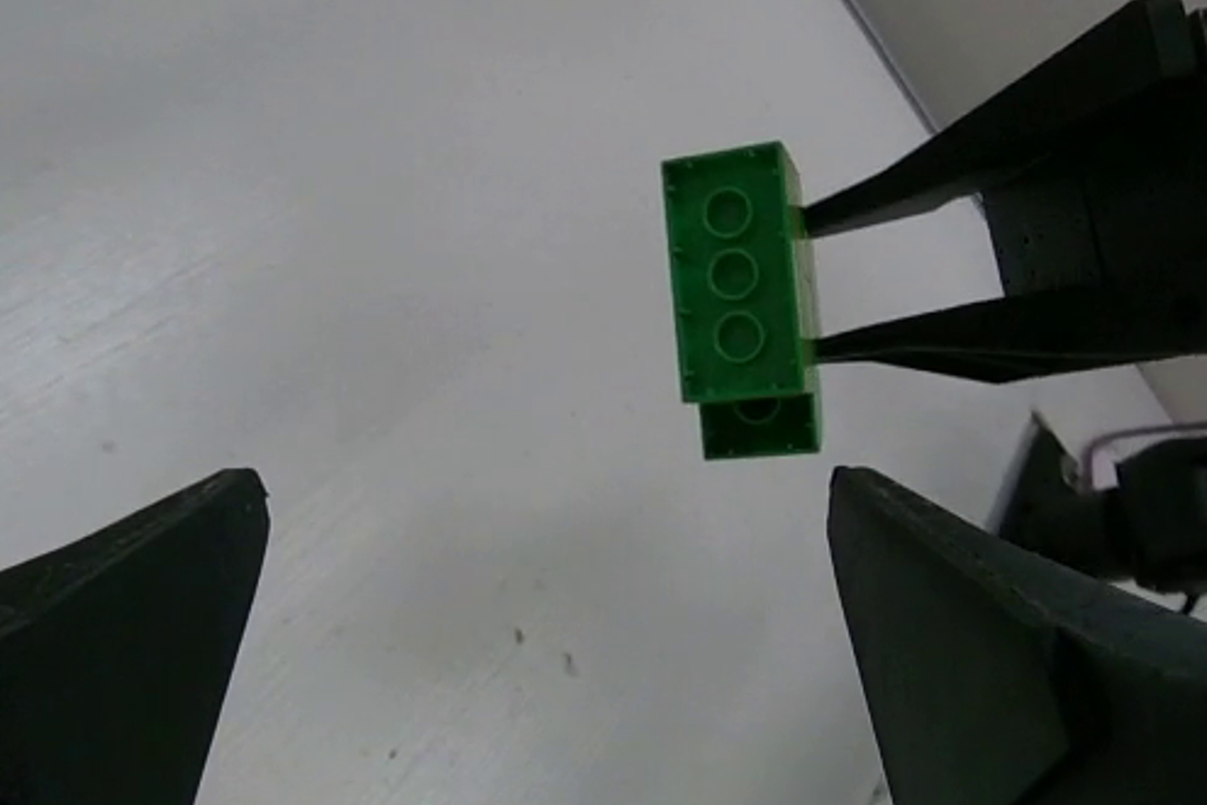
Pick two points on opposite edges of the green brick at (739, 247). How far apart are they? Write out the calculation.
True size ≈ 6.2 cm
Endpoints: (731, 152), (752, 397)
Apparent size = √((752 - 731)² + (397 - 152)²) = 246 px
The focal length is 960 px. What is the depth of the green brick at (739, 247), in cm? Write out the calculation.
Distance from the camera = focal length × true size / apparent size = 960 × 6.2 / 246 = 24.2 cm
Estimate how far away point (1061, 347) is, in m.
0.24
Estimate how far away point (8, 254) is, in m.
0.32
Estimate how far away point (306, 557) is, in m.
0.35
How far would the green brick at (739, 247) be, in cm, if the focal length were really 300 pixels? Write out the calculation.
Distance from the camera = focal length × true size / apparent size = 300 × 6.2 / 246 = 7.6 cm
